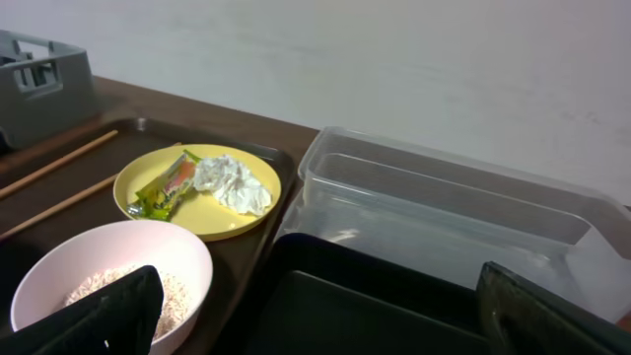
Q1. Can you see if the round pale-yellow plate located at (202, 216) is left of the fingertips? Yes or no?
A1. yes

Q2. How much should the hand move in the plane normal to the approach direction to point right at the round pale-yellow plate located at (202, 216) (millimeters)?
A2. 122 millimeters to the left / 114 millimeters down

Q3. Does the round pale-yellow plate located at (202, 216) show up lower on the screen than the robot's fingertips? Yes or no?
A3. no

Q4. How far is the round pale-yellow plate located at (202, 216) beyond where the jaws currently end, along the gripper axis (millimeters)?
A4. 227 millimeters

